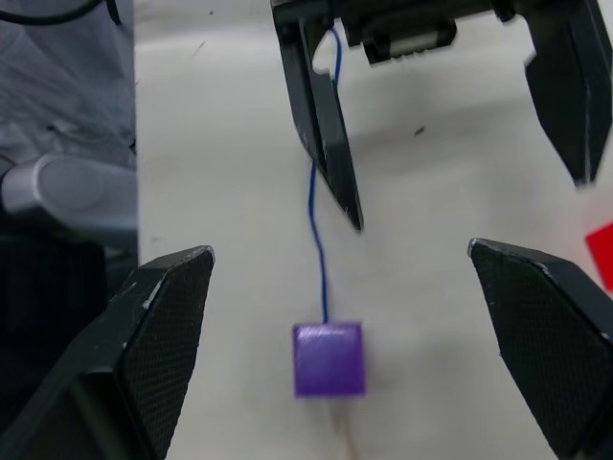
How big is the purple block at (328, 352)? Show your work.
Real size ~ 2.7 cm
Opposite edges: (328, 323), (330, 395)
Size in the image = sqrt((330 - 328)**2 + (395 - 323)**2) = 72 px
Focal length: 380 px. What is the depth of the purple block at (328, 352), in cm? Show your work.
Distance from the camera = focal length * real size / size in the image = 380 * 2.7 / 72 = 14.2 cm
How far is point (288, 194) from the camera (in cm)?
20.5
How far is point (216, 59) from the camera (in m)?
0.247
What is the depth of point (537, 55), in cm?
14.0
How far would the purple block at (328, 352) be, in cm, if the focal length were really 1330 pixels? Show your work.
Distance from the camera = focal length * real size / size in the image = 1330 * 2.7 / 72 = 49.9 cm
